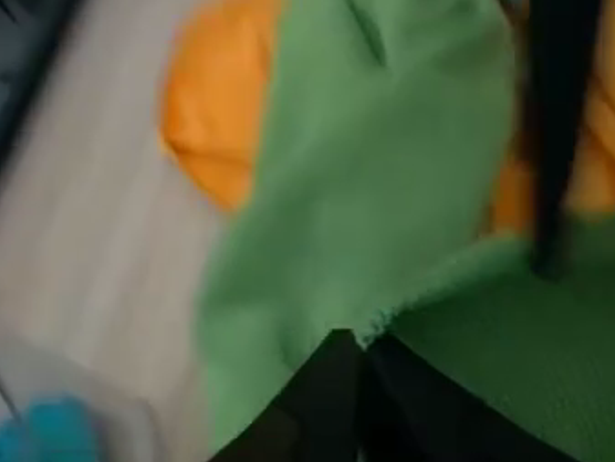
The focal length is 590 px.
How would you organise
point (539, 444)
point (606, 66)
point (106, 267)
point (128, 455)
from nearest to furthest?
point (539, 444)
point (606, 66)
point (128, 455)
point (106, 267)

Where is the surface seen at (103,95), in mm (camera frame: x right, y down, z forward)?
(-145, -95, 424)

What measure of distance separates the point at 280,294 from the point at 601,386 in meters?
0.145

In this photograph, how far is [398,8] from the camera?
236 millimetres

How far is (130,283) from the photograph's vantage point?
0.322 metres

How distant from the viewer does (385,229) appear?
0.219 meters

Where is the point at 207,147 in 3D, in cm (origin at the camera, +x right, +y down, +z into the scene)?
(-5.6, -4.6, 33.1)

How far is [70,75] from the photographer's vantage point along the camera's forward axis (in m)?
0.457

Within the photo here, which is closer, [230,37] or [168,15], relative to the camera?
[230,37]

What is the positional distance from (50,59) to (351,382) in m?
0.471

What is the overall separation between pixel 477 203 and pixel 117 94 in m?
0.293

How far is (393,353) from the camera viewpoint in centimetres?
9.3

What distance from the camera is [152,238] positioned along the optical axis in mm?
332

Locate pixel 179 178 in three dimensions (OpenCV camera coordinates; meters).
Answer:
(-0.074, -0.030, 0.345)

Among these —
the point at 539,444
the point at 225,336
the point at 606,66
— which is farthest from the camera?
the point at 225,336

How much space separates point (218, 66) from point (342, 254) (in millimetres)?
184

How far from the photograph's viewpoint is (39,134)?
1.435ft

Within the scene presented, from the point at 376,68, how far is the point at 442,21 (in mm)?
30

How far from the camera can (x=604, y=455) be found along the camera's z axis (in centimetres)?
11.1

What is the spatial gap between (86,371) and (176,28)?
0.807 ft

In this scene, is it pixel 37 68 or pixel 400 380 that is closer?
pixel 400 380

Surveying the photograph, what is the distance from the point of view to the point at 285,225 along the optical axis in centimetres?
23.7

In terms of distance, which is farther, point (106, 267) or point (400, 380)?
point (106, 267)
